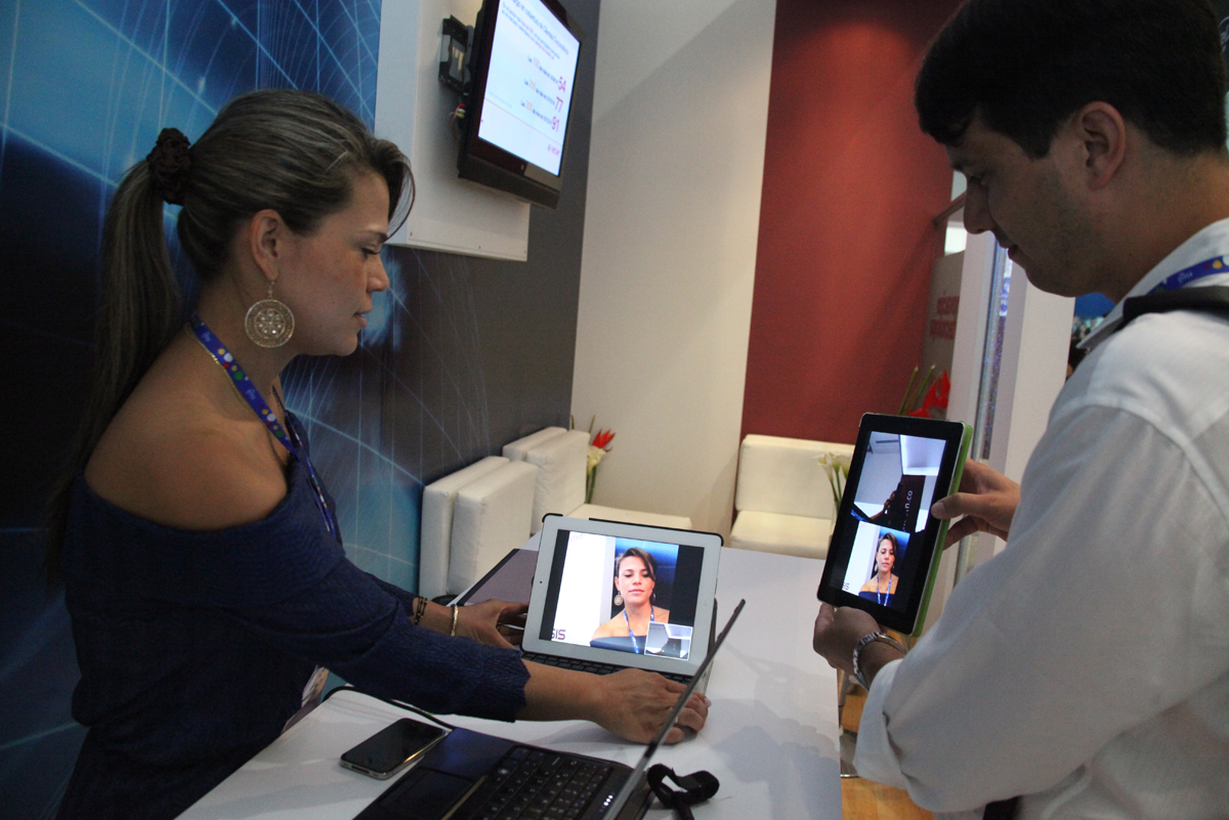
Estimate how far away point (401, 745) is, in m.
1.045
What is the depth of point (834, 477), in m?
3.822
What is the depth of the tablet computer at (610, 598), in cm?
133.1
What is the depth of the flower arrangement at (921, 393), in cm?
359.2
